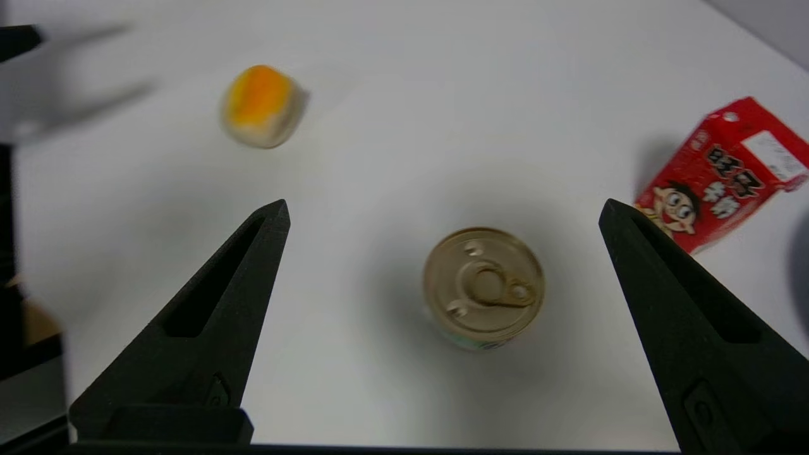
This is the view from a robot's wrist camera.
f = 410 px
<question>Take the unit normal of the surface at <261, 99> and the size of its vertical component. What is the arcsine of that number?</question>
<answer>80 deg</answer>
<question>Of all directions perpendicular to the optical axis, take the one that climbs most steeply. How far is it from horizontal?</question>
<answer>29 deg</answer>
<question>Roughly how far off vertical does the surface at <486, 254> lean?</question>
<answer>85 deg</answer>
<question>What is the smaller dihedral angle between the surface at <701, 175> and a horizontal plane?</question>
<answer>89 deg</answer>
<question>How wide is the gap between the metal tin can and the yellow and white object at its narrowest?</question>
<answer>0.15m</answer>
